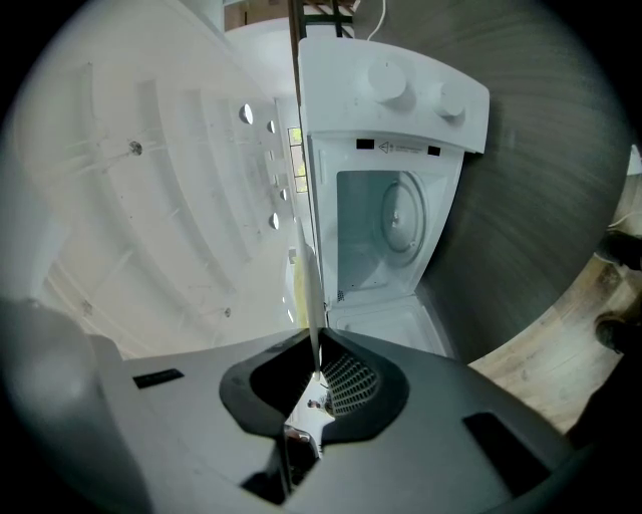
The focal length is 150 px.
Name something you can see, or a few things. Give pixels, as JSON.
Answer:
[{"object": "microwave", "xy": [401, 99]}, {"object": "plate", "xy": [312, 298]}]

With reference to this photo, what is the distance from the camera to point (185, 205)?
272.4 centimetres
